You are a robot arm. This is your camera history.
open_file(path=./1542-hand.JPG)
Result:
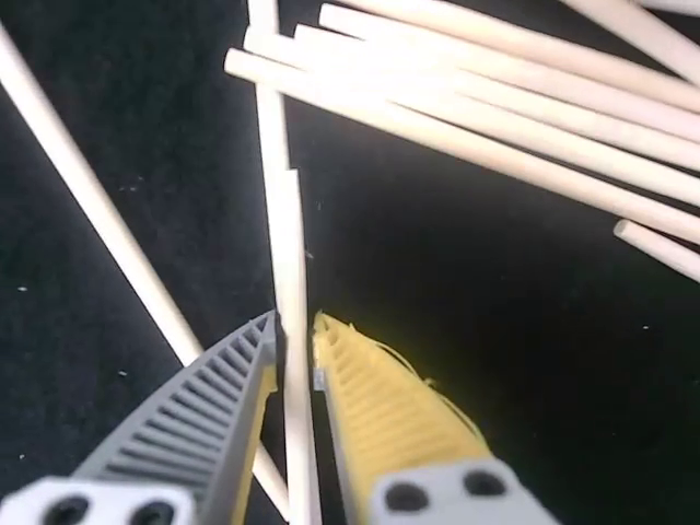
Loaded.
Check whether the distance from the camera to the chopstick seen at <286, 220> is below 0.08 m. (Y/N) N
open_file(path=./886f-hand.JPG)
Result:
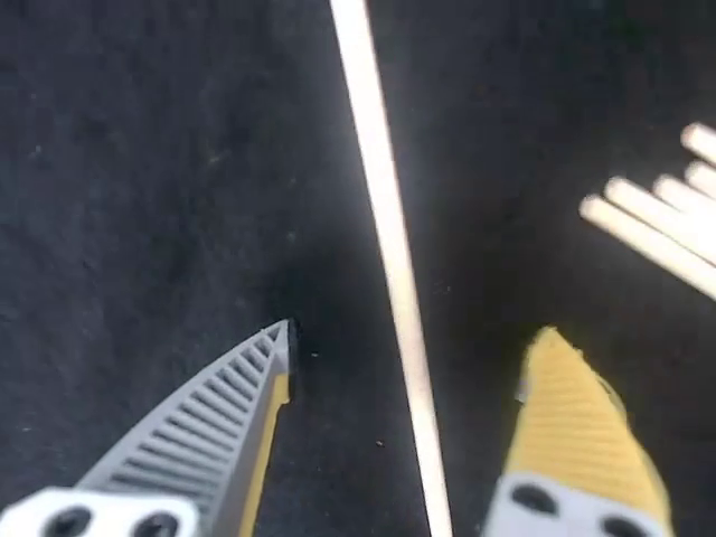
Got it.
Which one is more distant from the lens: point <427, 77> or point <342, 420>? point <342, 420>
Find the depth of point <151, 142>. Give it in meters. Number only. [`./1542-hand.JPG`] 0.115
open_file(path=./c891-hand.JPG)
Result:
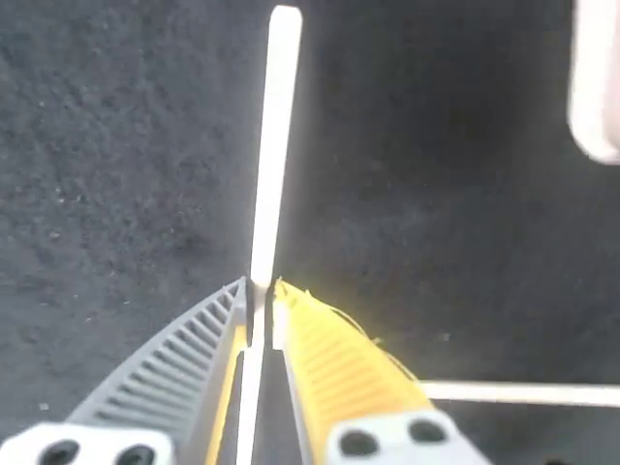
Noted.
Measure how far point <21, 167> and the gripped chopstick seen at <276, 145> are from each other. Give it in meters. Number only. 0.066
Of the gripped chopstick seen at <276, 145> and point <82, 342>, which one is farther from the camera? point <82, 342>
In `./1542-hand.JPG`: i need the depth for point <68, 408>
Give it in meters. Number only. 0.129
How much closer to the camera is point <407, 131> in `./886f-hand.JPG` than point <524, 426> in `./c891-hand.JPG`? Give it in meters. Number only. 0.103
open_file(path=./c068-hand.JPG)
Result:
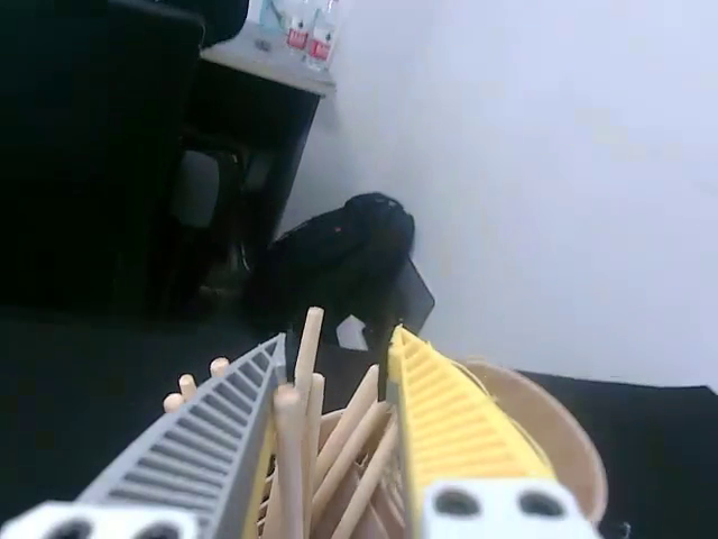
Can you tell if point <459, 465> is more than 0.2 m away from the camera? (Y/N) N
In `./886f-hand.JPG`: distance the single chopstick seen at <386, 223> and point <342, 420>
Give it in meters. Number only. 0.050
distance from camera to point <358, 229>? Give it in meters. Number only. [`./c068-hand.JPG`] 1.139
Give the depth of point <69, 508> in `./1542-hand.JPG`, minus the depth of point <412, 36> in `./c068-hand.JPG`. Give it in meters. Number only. -1.130
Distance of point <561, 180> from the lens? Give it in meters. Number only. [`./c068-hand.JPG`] 0.826
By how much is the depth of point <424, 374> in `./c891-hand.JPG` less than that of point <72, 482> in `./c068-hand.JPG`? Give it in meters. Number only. 0.126
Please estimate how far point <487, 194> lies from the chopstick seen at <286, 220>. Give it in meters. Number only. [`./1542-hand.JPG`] 0.049
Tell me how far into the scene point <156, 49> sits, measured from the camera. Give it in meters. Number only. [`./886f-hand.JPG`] 0.096
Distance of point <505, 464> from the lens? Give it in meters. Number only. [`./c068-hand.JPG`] 0.084
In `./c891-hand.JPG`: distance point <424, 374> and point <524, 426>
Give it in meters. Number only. 0.068
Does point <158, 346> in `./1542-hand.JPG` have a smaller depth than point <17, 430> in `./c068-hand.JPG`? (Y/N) Y
